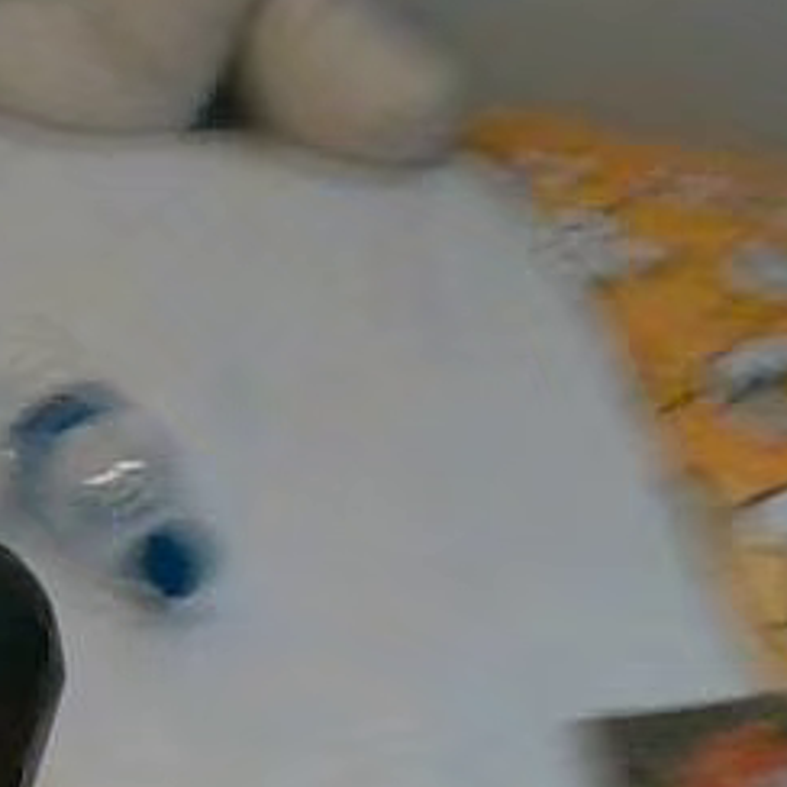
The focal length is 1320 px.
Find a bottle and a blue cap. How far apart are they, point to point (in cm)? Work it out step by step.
Bottle: pixel (85, 459), depth ≈ 53.6 cm
Blue cap: pixel (172, 559), depth ≈ 50.3 cm
Offset in the image plane ≈ 5.7 cm
Depth offset = 53.6 - 50.3 = 3.3 cm
Distance = sqrt(offset in the image plane^2 + depth offset^2) = sqrt(5.7^2 + 3.3^2) = 6.6 cm
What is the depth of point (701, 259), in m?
1.08
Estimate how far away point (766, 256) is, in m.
1.13
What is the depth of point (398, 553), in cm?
58.7
